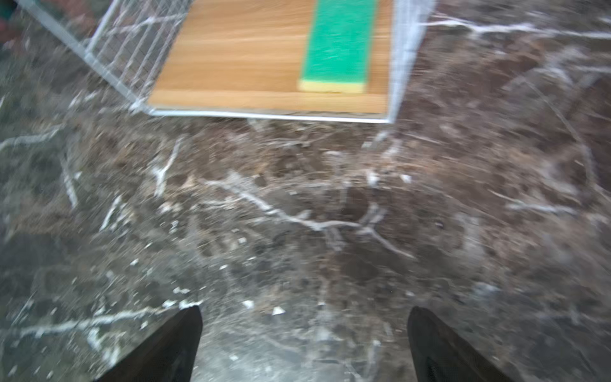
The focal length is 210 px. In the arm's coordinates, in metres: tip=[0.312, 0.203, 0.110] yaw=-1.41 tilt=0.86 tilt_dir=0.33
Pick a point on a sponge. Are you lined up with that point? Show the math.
Sponge: pixel (336, 64)
Going straight down, the gripper lands at: (322, 304)
Error right in the image ~ 0.026 m
Error up in the image ~ 0.211 m
Image right, in the arm's axes = (cos(yaw), sin(yaw)) = (cos(-1.41), sin(-1.41)) = (0.160, -0.987)
Image up, in the arm's axes = (-sin(yaw), cos(yaw)) = (0.987, 0.160)
Move = error right * image right + error up * image up = 0.026 * (0.160, -0.987) + 0.211 * (0.987, 0.160) = (0.212, 0.008) m
New position = tip + move = (0.312, 0.203) + (0.212, 0.008) = (0.524, 0.211) m
Distance to move = sqrt(0.212**2 + 0.008**2) = 0.212 m
Lined up (within 0.02 m)? 0.212 >= 0.02, so no
